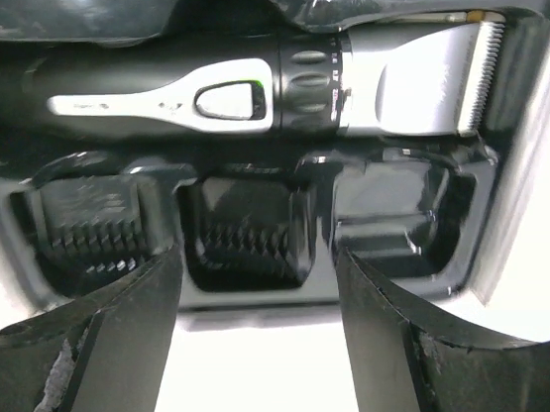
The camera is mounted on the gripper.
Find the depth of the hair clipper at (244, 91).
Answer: 12.6 centimeters
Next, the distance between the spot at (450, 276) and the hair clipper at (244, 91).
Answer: 11.6 centimeters
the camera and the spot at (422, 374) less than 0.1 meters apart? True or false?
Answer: true
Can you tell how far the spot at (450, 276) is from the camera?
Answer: 16.7 centimeters
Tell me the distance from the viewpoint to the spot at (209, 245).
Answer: 15.9 centimeters
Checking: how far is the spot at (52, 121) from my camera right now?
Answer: 13.6 centimeters
